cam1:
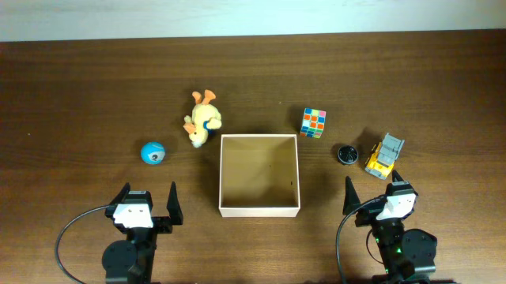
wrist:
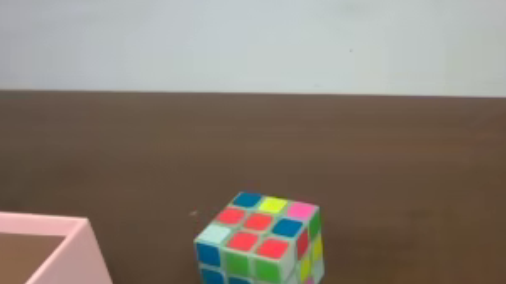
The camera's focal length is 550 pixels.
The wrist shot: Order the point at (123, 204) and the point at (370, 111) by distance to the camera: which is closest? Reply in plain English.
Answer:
Pretty sure it's the point at (123, 204).
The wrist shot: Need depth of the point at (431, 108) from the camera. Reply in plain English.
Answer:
Maybe 57.3 centimetres.
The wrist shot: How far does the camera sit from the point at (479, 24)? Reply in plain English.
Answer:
About 56.2 centimetres from the camera.
